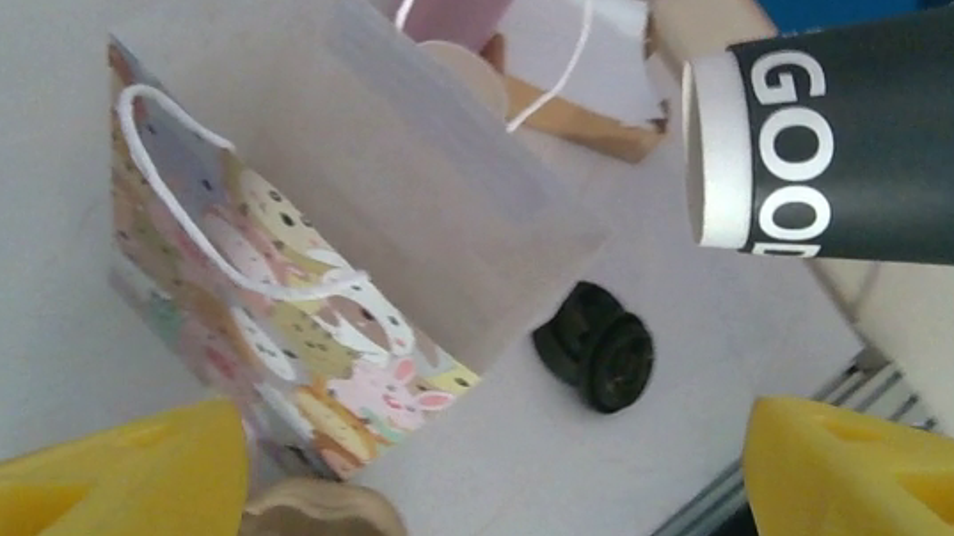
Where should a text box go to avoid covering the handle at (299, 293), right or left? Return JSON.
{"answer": "right"}

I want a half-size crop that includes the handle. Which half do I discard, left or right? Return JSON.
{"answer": "right"}

